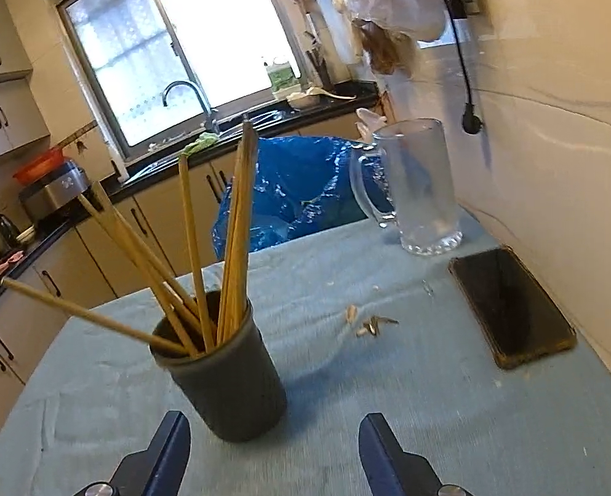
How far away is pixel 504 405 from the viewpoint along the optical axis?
0.234 metres

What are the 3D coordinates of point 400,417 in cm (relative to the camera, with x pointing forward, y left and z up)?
(25.6, -7.3, -12.4)

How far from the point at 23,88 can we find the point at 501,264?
7.926ft

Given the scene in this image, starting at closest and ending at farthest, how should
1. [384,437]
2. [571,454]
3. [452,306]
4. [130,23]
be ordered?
[384,437]
[571,454]
[452,306]
[130,23]

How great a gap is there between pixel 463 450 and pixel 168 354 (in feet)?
0.734

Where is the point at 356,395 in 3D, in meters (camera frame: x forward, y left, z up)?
(0.289, -0.043, -0.118)

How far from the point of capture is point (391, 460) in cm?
8.3

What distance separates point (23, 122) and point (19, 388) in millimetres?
1487

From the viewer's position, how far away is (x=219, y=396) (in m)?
0.251

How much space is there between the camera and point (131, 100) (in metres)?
1.937

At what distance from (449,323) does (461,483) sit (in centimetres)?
16.1

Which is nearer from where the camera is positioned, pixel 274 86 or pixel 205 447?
pixel 205 447

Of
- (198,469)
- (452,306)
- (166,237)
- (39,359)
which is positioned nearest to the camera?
(198,469)

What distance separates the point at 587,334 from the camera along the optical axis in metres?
0.407

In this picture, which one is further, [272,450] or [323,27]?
[323,27]

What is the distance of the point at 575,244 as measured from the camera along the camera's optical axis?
0.413 m

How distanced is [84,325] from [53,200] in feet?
3.902

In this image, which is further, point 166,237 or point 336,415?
point 166,237

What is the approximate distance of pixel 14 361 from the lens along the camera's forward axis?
959 mm

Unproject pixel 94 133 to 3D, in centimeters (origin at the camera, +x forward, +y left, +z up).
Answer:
(185.2, 116.5, 71.2)

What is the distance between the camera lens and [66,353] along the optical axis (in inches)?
19.58

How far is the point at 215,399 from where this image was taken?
251 mm

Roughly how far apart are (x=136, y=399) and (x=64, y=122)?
6.871 ft
